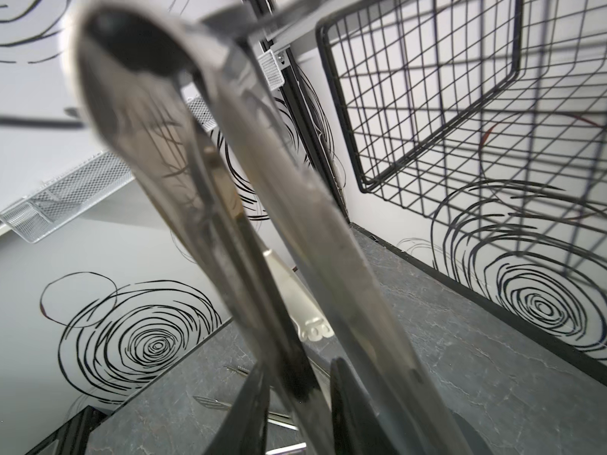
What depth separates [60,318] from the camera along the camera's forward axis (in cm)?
49.1

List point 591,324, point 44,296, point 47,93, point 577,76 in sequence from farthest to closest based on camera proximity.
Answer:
point 44,296, point 47,93, point 591,324, point 577,76

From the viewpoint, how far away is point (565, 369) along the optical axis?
0.983 ft

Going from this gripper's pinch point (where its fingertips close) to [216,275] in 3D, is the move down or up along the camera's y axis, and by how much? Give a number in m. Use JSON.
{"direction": "up", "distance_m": 0.036}

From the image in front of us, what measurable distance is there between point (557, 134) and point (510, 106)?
4.5cm

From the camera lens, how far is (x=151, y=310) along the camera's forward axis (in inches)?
22.29

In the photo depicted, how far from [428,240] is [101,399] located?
78.4cm

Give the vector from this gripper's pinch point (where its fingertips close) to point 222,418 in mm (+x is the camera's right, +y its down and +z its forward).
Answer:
(-134, 247, 328)

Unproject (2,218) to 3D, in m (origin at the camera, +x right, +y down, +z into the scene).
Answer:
(-0.395, -0.011, 0.326)

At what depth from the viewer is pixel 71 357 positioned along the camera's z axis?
52.3 cm

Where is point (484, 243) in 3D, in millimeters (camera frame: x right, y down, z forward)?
(258, 21, 368)

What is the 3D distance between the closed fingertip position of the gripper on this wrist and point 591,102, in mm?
287

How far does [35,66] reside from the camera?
367mm

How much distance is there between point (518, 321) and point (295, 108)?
0.52 m

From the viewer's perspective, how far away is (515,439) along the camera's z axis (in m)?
0.28

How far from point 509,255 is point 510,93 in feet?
0.65

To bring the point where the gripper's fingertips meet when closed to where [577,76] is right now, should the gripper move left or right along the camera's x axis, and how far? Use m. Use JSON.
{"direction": "right", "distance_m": 0.213}

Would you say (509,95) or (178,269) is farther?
(178,269)

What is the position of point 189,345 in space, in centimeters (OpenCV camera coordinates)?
(-28.5, 27.4, 63.2)

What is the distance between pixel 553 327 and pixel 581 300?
0.07 metres

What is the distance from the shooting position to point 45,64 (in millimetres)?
372

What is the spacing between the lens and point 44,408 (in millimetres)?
533

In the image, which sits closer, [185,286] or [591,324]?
[591,324]

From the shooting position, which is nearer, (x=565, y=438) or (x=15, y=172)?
(x=565, y=438)

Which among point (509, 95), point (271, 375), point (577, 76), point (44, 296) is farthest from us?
point (44, 296)

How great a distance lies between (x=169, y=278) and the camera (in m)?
0.56

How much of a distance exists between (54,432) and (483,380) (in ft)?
2.76
